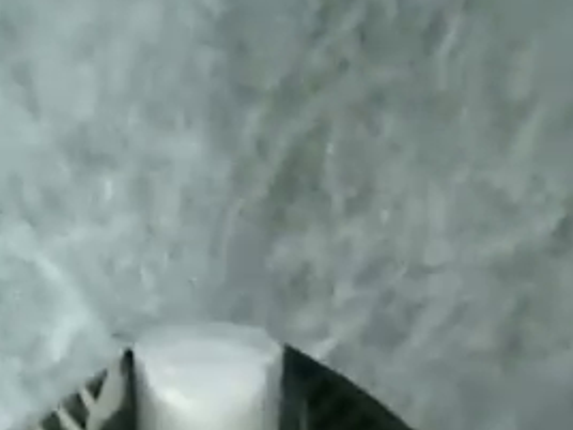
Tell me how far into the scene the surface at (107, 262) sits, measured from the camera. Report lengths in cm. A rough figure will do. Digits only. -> 17
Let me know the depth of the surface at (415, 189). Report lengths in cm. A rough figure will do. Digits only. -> 17
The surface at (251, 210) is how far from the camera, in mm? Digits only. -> 167
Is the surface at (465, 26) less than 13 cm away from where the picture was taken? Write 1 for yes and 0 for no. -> 0
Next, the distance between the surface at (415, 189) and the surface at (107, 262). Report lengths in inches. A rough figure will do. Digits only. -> 2
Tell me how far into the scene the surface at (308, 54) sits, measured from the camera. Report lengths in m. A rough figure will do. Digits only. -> 0.16
